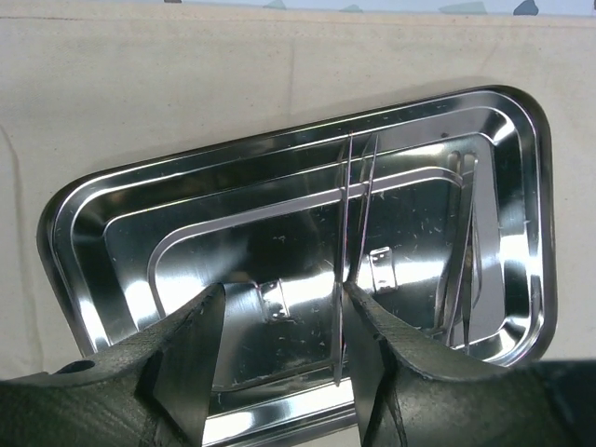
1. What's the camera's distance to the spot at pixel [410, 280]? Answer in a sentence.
The spot at pixel [410, 280] sits about 194 millimeters away.
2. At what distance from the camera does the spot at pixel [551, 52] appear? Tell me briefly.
179 millimeters or so.
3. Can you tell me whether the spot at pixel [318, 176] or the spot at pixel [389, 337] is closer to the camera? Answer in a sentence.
I'd say the spot at pixel [389, 337].
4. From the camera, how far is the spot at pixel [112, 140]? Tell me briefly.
161 millimeters from the camera.
